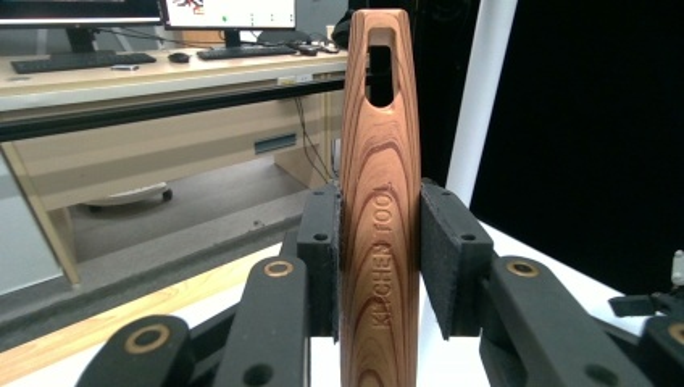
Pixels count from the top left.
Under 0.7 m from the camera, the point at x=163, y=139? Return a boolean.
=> False
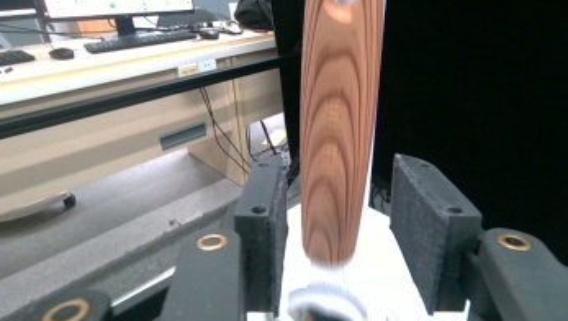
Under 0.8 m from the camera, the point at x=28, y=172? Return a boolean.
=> False
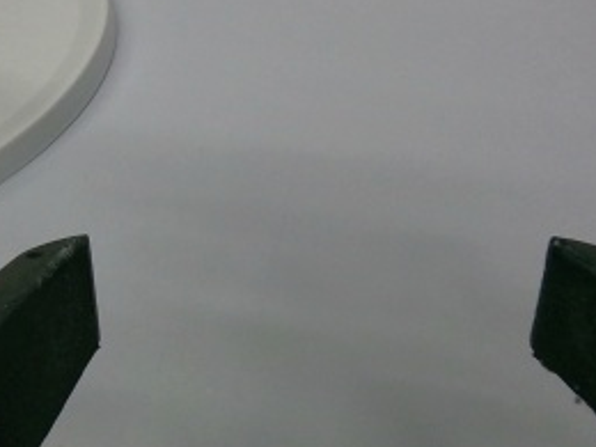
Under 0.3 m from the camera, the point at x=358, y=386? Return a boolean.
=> True
